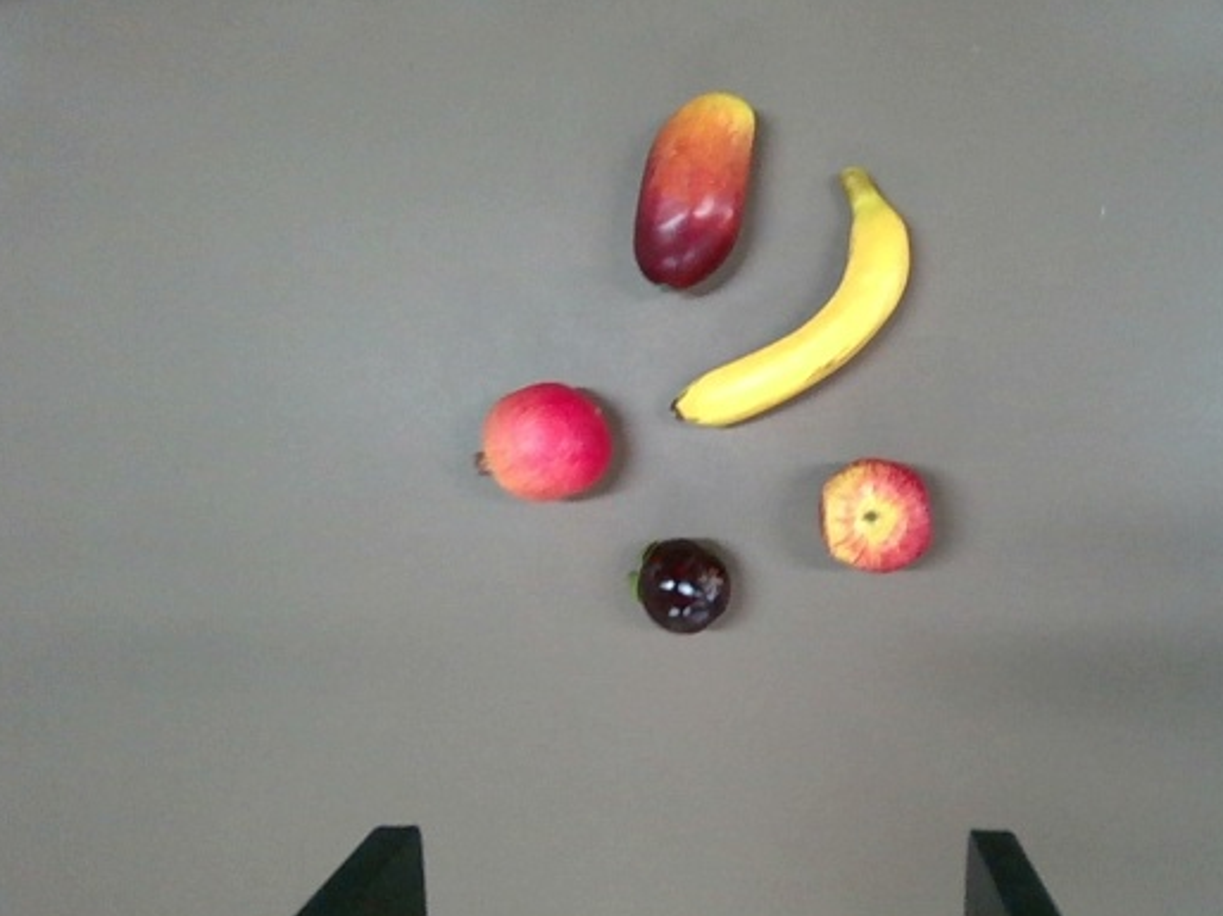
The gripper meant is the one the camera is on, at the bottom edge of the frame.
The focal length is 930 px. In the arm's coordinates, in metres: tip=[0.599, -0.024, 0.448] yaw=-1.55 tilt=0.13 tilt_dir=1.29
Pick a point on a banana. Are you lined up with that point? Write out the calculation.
Banana: at (757, 381)
Spot straight below the gripper: (823, 587)
Error right in the picture ≈ -0.036 m
Error up in the picture ≈ 0.133 m
Picture right, in the arm's axes = (cos(yaw), sin(yaw)) = (cos(-1.55), sin(-1.55)) = (0.021, -1.000)
Picture up, in the arm's axes = (-sin(yaw), cos(yaw)) = (1.000, 0.021)
Move = error right * picture right + error up * picture up = -0.036 * (0.021, -1.000) + 0.133 * (1.000, 0.021) = (0.132, 0.039) m
Goal = tip + move = (0.599, -0.024) + (0.132, 0.039) = (0.731, 0.015) m
Distance to move = sqrt(0.132^2 + 0.039^2) = 0.138 m
Lined up (within 0.02 m)? 0.138 >= 0.02, so no
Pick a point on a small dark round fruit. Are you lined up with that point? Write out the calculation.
Small dark round fruit: at (684, 579)
Spot straight below the gripper: (823, 587)
Error right in the picture ≈ -0.084 m
Error up in the picture ≈ 0.012 m
Picture right, in the arm's axes = (cos(yaw), sin(yaw)) = (cos(-1.55), sin(-1.55)) = (0.021, -1.000)
Picture up, in the arm's axes = (-sin(yaw), cos(yaw)) = (1.000, 0.021)
Move = error right * picture right + error up * picture up = -0.084 * (0.021, -1.000) + 0.012 * (1.000, 0.021) = (0.010, 0.084) m
Goal = tip + move = (0.599, -0.024) + (0.010, 0.084) = (0.609, 0.060) m
Distance to move = sqrt(0.010^2 + 0.084^2) = 0.085 m
Lined up (within 0.02 m)? 0.085 >= 0.02, so no
